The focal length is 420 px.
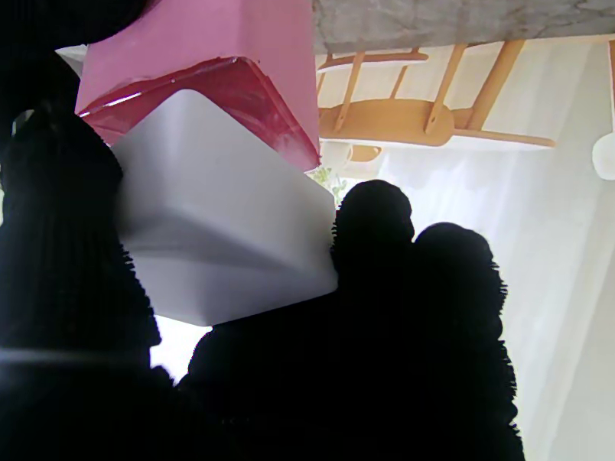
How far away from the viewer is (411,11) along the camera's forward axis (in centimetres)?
43.9

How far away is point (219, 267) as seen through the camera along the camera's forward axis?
10.8 cm

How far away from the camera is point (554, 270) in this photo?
0.375 metres

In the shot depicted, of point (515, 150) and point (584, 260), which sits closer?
point (584, 260)

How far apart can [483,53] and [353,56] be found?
0.164 meters

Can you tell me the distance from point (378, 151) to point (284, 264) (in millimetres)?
413

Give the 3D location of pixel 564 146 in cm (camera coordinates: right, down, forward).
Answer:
(23.2, -7.6, 40.7)

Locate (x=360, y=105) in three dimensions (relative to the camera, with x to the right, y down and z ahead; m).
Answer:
(0.064, -0.156, 0.542)

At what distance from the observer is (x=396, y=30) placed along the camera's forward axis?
0.486 m

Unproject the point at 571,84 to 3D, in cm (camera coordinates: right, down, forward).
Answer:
(24.6, -13.6, 42.3)

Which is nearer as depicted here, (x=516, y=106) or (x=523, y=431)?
(x=523, y=431)

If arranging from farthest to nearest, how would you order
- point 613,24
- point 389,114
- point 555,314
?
point 389,114
point 613,24
point 555,314

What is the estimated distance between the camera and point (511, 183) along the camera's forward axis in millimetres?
417

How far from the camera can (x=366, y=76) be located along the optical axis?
21.80 inches

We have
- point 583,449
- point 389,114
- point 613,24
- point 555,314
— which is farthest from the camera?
point 389,114

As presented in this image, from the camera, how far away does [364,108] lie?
0.535 m

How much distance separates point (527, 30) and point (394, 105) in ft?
0.472

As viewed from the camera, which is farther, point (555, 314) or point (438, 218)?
point (438, 218)

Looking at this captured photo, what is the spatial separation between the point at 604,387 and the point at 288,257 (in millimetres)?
338

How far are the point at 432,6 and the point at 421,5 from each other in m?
0.011

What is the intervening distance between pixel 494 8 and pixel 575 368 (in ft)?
1.055

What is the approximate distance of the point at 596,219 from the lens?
37.3 cm

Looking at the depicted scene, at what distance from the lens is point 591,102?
1.342ft
